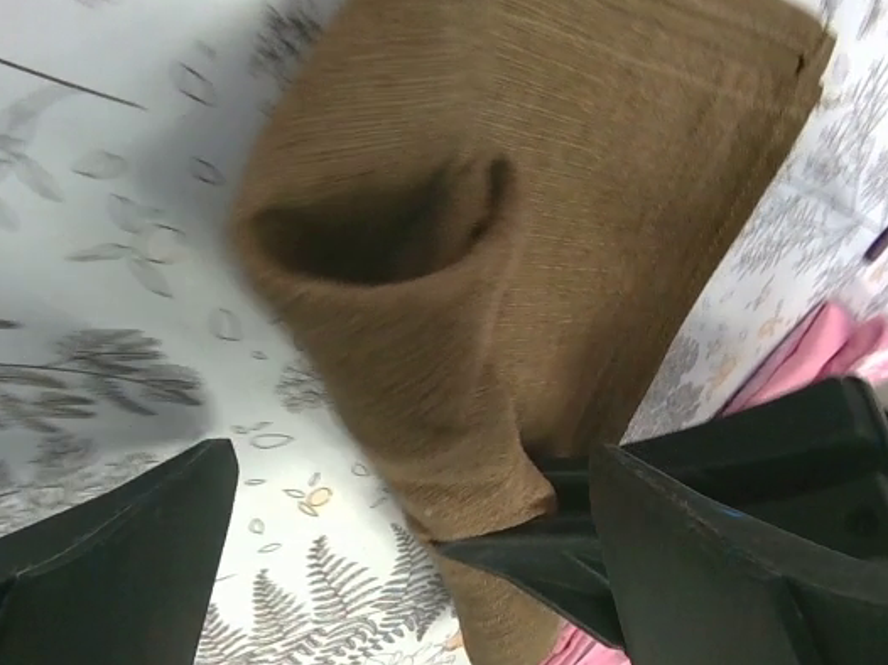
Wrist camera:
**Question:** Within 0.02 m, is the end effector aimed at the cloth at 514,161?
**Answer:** Nope

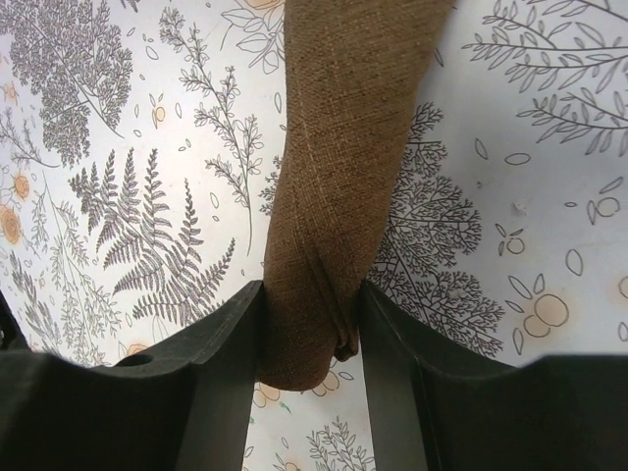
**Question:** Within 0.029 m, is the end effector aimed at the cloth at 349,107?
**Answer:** Nope

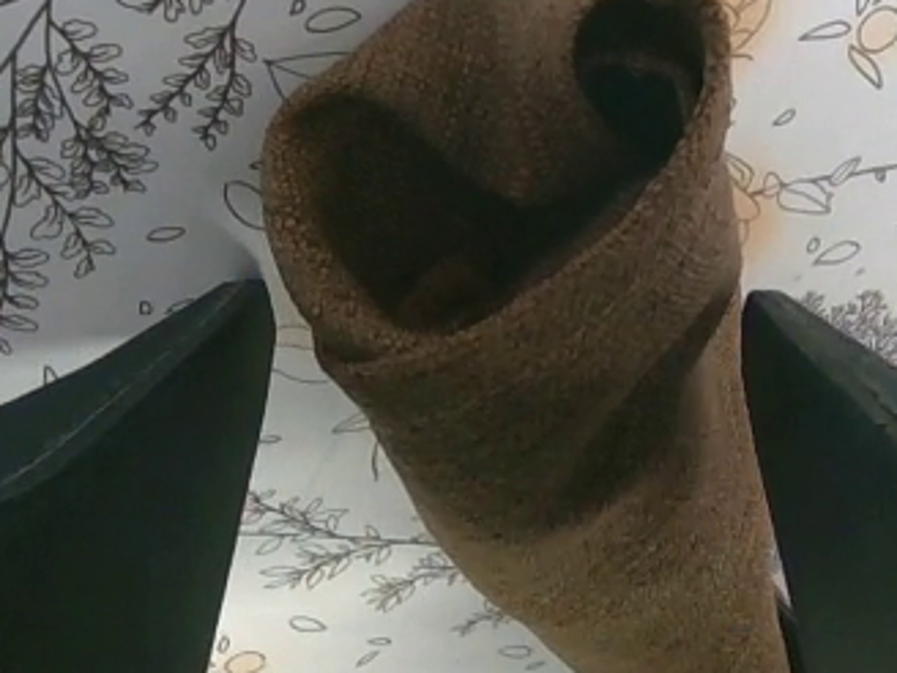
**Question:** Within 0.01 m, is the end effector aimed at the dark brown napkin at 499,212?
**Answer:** Nope

